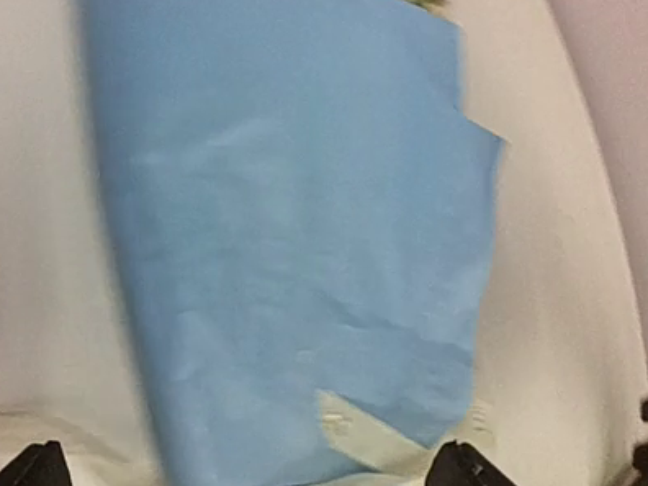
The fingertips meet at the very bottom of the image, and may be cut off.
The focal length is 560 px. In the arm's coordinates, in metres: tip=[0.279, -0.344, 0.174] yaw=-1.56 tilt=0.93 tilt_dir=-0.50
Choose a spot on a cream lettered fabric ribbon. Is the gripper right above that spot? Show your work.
Cream lettered fabric ribbon: at (398, 462)
Spot straight below the gripper: (53, 409)
Gap right in the picture: about 0.174 m
Gap up in the picture: about -0.032 m
Picture right, in the arm's axes = (cos(yaw), sin(yaw)) = (cos(-1.56), sin(-1.56)) = (0.011, -1.000)
Picture up, in the arm's axes = (-sin(yaw), cos(yaw)) = (1.000, 0.011)
Move = gap right * picture right + gap up * picture up = 0.174 * (0.011, -1.000) + (-0.032) * (1.000, 0.011) = (-0.030, -0.174) m
Goal = tip + move = (0.279, -0.344) + (-0.030, -0.174) = (0.249, -0.518) m
Distance to move = sqrt((-0.030)^2 + (-0.174)^2) = 0.177 m
Lined up (within 0.02 m)? 0.177 >= 0.02, so no
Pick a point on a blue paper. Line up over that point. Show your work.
Blue paper: at (297, 177)
Spot straight below the gripper: (53, 409)
Gap right in the picture: about 0.096 m
Gap up in the picture: about 0.112 m
Picture right, in the arm's axes = (cos(yaw), sin(yaw)) = (cos(-1.56), sin(-1.56)) = (0.011, -1.000)
Picture up, in the arm's axes = (-sin(yaw), cos(yaw)) = (1.000, 0.011)
Move = gap right * picture right + gap up * picture up = 0.096 * (0.011, -1.000) + 0.112 * (1.000, 0.011) = (0.113, -0.095) m
Goal = tip + move = (0.279, -0.344) + (0.113, -0.095) = (0.392, -0.439) m
Distance to move = sqrt(0.113^2 + (-0.095)^2) = 0.148 m
Already lined up (within 0.02 m)? 0.148 >= 0.02, so no
